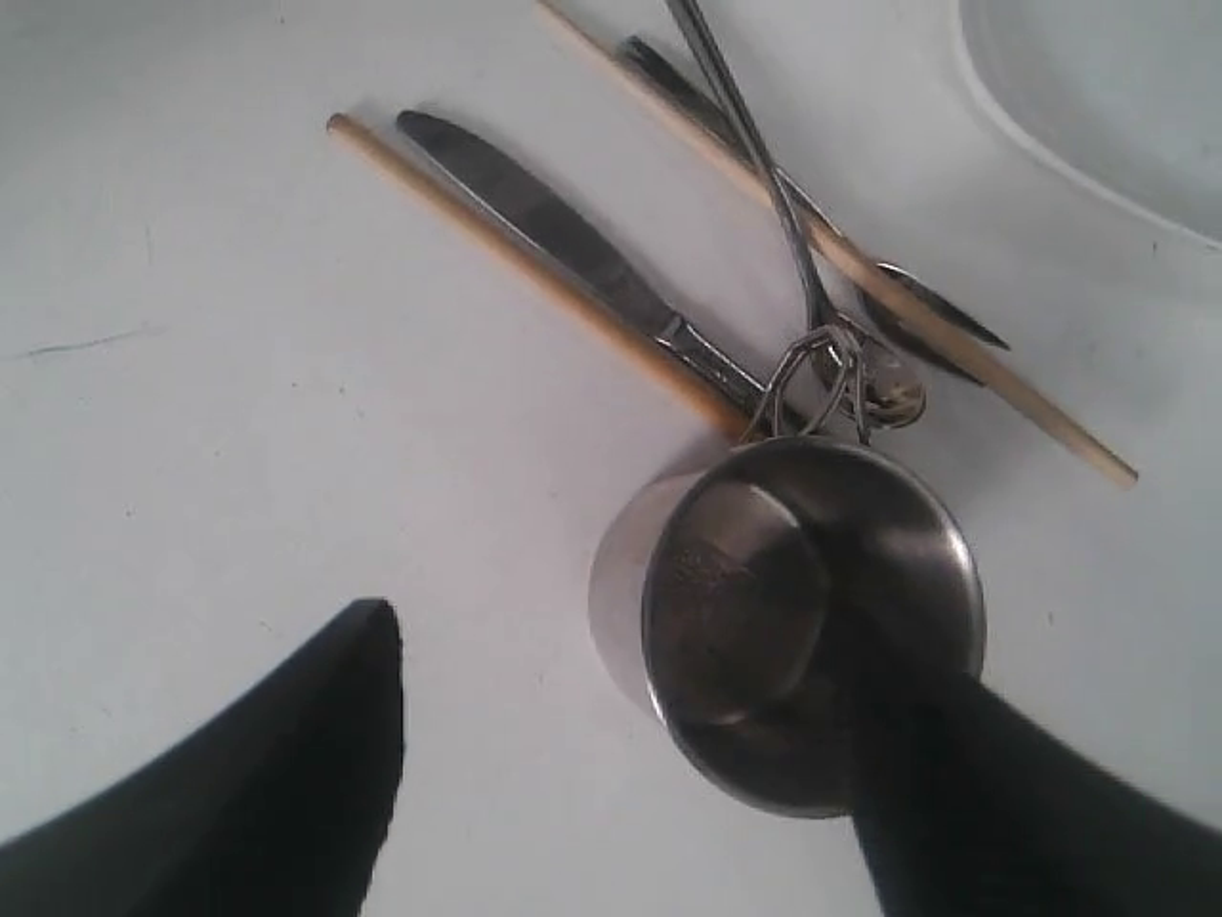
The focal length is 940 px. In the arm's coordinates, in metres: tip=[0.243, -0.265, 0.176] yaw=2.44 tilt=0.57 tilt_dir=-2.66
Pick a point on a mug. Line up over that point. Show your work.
Mug: at (812, 614)
Going straight down, the gripper lands at: (485, 613)
Gap right in the picture ≈ 0.099 m
Gap up in the picture ≈ 0.000 m
Picture right, in the arm's axes = (cos(yaw), sin(yaw)) = (cos(2.44), sin(2.44)) = (-0.764, 0.645)
Picture up, in the arm's axes = (-sin(yaw), cos(yaw)) = (-0.645, -0.764)
Move = gap right × picture right + gap up × picture up = 0.099 × (-0.764, 0.645) + 0.000 × (-0.645, -0.764) = (-0.076, 0.064) m
New position = tip + move = (0.243, -0.265) + (-0.076, 0.064) = (0.167, -0.201) m
Distance to move = √((-0.076)² + 0.064²) = 0.099 m
Lined up to begin with (within 0.02 m)? 0.099 ≥ 0.02, so no
